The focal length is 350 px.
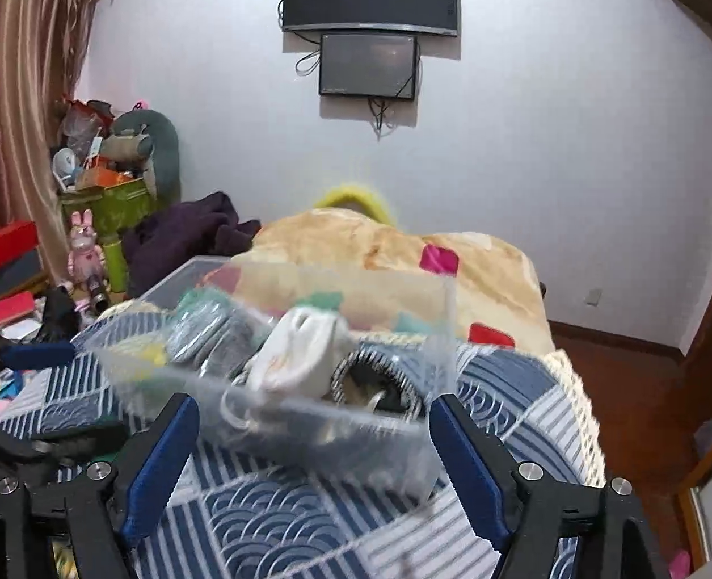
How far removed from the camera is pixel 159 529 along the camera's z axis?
152 millimetres

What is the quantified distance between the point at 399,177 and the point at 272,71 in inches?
29.83

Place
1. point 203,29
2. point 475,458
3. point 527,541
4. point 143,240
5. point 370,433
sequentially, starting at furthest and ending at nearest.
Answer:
point 203,29, point 143,240, point 370,433, point 475,458, point 527,541

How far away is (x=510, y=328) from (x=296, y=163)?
126.1 centimetres

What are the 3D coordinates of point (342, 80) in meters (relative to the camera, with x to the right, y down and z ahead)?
(-0.029, -0.861, 1.263)

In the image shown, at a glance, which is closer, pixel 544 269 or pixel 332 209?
pixel 332 209

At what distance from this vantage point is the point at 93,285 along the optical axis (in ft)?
2.803

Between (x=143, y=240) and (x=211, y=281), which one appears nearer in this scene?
(x=211, y=281)

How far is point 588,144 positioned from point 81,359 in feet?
5.906

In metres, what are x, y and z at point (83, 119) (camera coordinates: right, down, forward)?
(-1.440, -0.978, 1.315)

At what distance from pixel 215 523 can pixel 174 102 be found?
6.235 ft

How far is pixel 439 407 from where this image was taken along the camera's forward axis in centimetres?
10.6

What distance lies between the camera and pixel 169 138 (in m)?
1.452

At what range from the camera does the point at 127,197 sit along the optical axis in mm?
1331

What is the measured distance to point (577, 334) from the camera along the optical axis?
1596 mm

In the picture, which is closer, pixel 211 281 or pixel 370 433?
pixel 370 433

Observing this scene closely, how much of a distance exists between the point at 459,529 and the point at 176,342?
8.51 inches

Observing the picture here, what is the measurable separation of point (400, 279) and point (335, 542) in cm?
21.0

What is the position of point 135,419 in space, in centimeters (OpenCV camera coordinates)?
(-17.8, 10.6, 23.0)

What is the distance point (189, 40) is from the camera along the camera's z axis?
1285mm

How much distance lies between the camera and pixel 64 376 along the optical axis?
0.266 meters

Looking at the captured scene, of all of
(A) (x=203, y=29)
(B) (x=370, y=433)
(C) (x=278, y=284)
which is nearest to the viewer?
(B) (x=370, y=433)

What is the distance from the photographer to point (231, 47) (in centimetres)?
130.0
